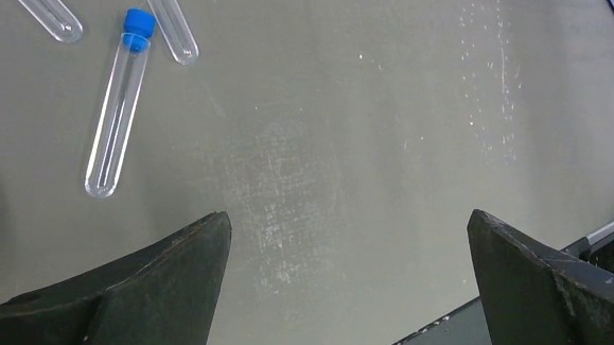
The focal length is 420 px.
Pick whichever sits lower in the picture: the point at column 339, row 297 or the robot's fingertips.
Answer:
the point at column 339, row 297
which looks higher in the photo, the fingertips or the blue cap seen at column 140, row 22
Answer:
the blue cap seen at column 140, row 22
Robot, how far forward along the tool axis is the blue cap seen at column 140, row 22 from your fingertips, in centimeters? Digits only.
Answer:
9.2
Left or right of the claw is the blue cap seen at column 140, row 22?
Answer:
left
